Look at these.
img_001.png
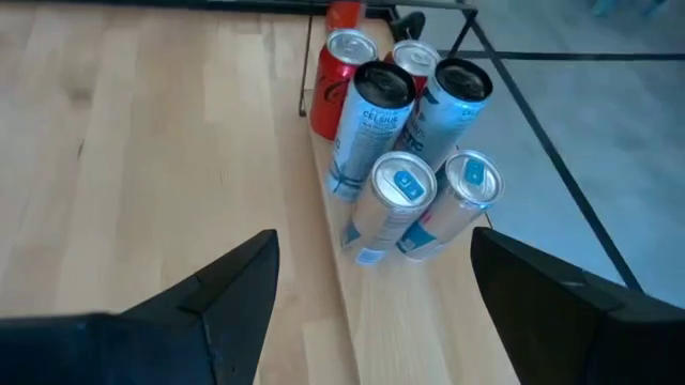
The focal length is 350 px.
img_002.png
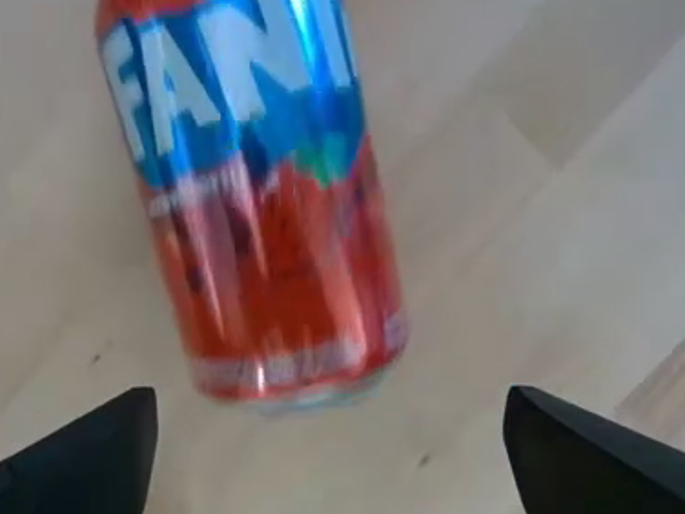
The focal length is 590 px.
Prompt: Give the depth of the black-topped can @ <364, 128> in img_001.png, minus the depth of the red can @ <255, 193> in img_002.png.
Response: 0.159 m

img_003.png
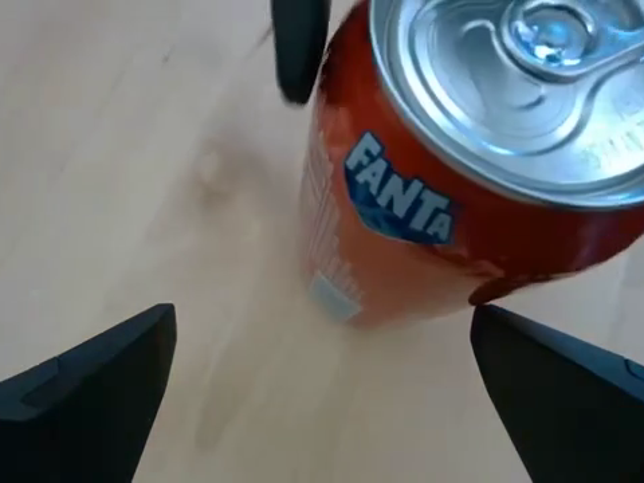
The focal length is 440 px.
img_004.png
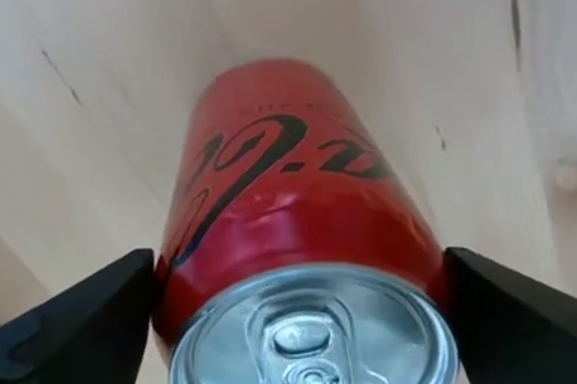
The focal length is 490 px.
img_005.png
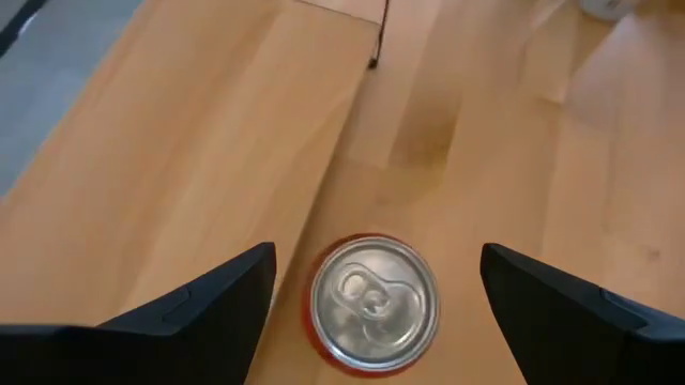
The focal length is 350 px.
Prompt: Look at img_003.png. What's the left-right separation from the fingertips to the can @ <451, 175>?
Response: 0.017 m to the right

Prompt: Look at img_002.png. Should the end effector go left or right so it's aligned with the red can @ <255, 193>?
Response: left

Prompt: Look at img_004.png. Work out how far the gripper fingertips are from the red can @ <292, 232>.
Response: approx. 0.027 m

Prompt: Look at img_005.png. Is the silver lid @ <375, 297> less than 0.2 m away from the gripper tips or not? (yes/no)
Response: yes

